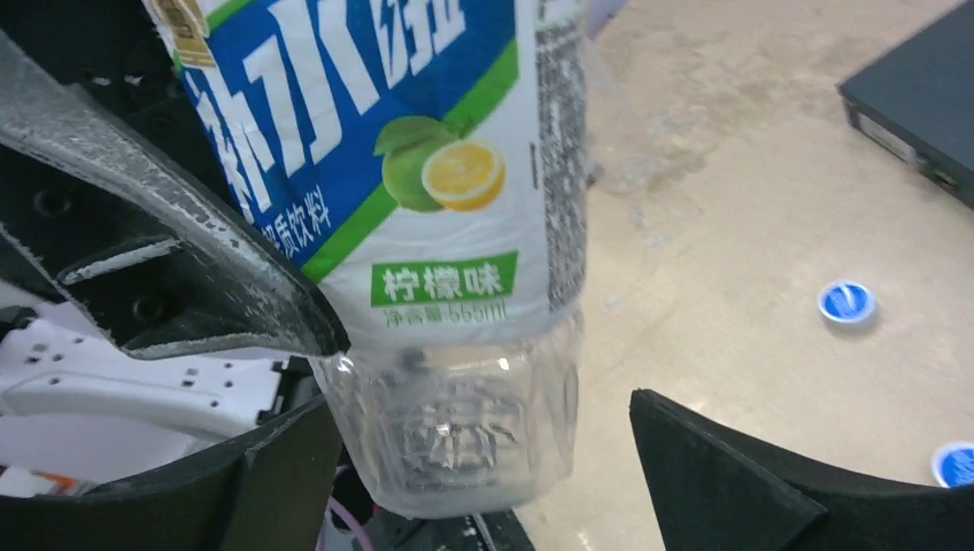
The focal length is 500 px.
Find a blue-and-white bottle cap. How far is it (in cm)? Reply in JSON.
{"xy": [847, 301], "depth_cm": 31.2}
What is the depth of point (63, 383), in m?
0.369
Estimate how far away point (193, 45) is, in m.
0.072
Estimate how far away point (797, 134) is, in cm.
41.1
